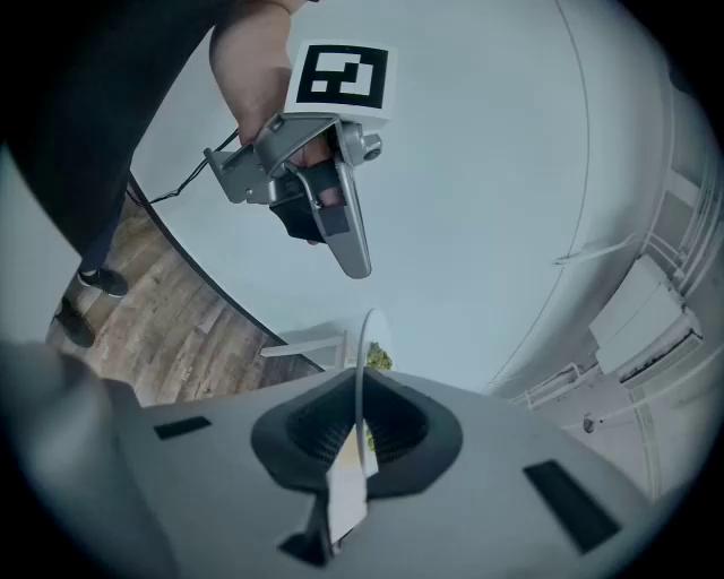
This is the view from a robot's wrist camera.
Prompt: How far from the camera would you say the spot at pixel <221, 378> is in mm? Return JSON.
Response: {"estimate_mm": 784}

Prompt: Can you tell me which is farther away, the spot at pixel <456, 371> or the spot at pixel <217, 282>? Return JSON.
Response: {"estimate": "spot at pixel <456, 371>"}

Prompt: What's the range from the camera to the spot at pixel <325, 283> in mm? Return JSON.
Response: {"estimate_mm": 862}

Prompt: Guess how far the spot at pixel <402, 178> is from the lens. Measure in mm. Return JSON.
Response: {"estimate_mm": 561}

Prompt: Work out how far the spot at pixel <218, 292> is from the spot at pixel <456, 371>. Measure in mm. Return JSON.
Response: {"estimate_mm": 2363}

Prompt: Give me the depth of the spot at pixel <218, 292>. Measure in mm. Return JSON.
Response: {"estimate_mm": 909}

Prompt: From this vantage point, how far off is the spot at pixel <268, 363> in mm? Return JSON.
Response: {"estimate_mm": 1157}

